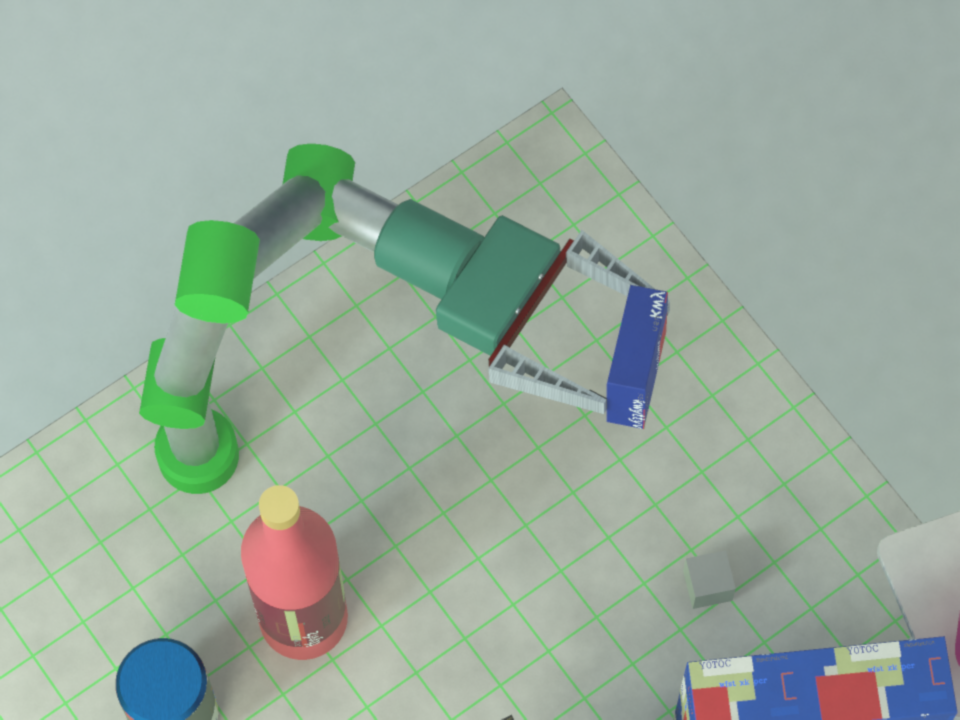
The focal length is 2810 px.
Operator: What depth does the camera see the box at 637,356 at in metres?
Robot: 2.07 meters
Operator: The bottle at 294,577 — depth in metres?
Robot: 2.19 meters
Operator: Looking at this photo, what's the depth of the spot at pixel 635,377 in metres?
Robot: 2.06 meters
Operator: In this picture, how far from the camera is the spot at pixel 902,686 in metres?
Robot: 2.04 meters
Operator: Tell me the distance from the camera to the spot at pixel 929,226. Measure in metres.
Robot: 3.43 meters
